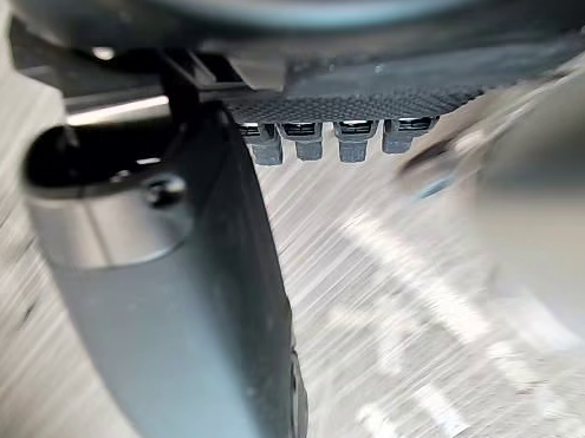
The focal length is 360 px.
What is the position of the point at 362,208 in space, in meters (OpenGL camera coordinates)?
(0.118, 0.017, -0.605)

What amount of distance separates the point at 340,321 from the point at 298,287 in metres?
0.10

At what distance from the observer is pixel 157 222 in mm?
49

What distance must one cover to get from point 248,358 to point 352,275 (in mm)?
591

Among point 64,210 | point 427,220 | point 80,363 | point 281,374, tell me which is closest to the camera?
point 64,210

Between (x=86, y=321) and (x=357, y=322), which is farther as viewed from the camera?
(x=357, y=322)

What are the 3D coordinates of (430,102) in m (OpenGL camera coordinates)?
(0.030, 0.026, -0.078)

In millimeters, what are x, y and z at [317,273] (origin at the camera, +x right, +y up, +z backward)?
(45, -99, -651)

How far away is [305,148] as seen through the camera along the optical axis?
128 millimetres

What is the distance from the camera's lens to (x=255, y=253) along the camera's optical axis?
0.212 ft

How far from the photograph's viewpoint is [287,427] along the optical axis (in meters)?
0.08

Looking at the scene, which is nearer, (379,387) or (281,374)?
(281,374)

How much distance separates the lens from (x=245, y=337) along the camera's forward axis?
62mm

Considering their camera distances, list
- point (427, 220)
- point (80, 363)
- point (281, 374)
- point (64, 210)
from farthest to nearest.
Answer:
point (80, 363), point (427, 220), point (281, 374), point (64, 210)

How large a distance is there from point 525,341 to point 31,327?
99.9cm

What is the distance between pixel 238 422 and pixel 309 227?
0.56m

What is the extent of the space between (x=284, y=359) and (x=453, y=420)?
29.60 inches

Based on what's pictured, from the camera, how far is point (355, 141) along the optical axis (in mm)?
124

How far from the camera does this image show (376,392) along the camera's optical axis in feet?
2.25

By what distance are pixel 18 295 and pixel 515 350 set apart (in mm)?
996

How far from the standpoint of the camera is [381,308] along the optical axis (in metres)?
0.64

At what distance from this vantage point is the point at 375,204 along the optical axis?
0.60m

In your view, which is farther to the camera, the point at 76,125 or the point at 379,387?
the point at 379,387
